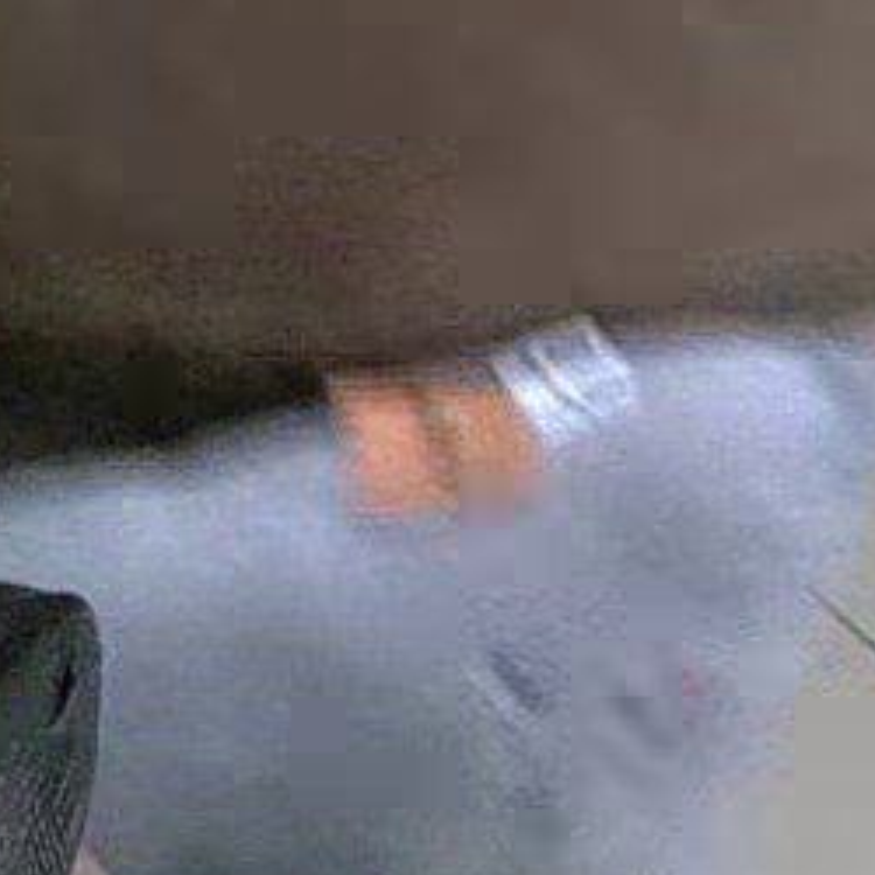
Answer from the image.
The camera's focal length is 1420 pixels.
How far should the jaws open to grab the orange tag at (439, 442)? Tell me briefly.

Edge to edge, the orange tag at (439, 442) spans 4.7cm.

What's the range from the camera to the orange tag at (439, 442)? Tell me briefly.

The orange tag at (439, 442) lies at roughly 37.9cm from the camera.

